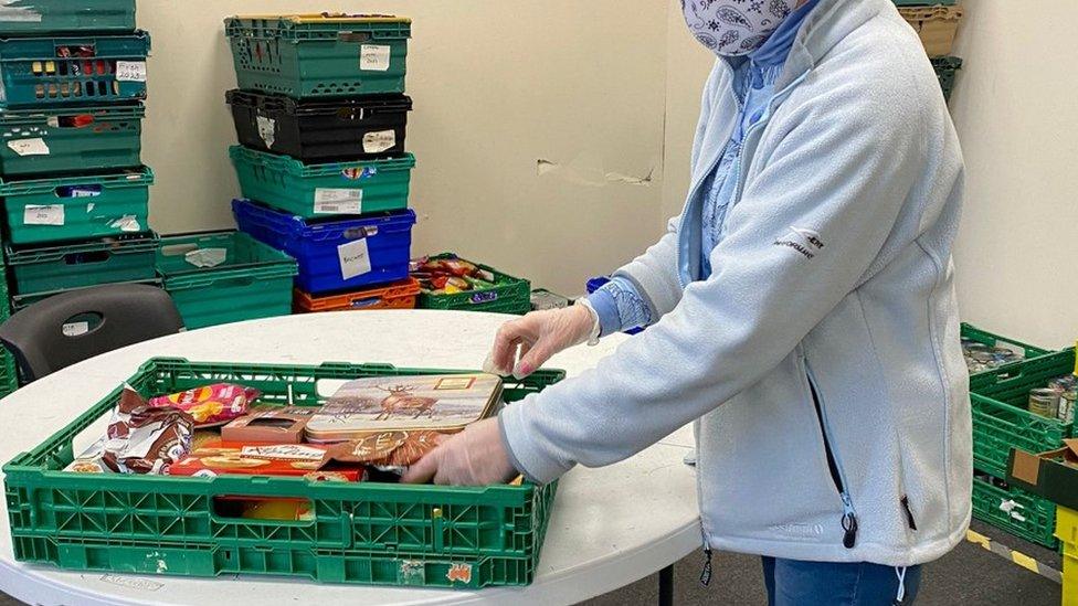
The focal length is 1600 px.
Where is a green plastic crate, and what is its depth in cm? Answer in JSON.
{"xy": [319, 54], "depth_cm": 443.5}
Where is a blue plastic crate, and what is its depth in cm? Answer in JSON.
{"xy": [329, 244], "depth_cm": 461.0}
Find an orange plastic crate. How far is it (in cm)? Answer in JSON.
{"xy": [360, 298], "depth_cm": 469.9}
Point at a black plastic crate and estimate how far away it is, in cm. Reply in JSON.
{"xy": [320, 126], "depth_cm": 450.4}
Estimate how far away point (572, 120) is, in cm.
559.7
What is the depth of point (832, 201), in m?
2.43
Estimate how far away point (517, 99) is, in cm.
543.5
